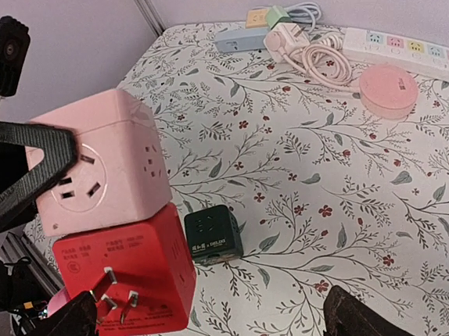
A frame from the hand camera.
The red cube socket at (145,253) is on the left or the right of the end effector?

Left

camera to the red cube socket distance pls
In metres, please.

Approximately 0.114 metres

How far sideways must you move the gripper to be aligned with the dark green cube in metres?

0.005 metres right

Report the depth value at the dark green cube. In metres, please.

Approximately 0.302 metres

